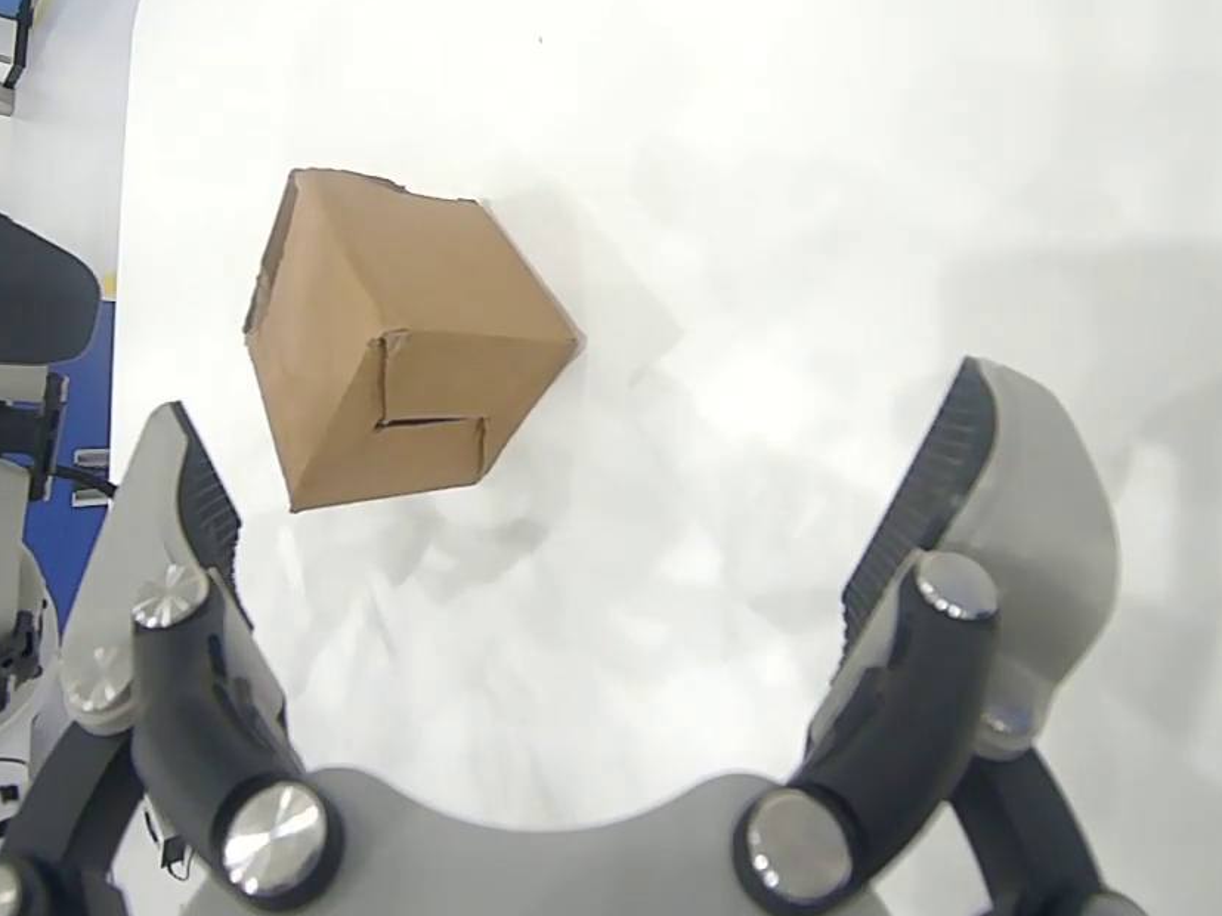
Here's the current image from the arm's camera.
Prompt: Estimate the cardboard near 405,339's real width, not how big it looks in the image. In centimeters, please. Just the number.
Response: 10.9

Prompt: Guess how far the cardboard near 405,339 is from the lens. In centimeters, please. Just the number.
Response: 19.9

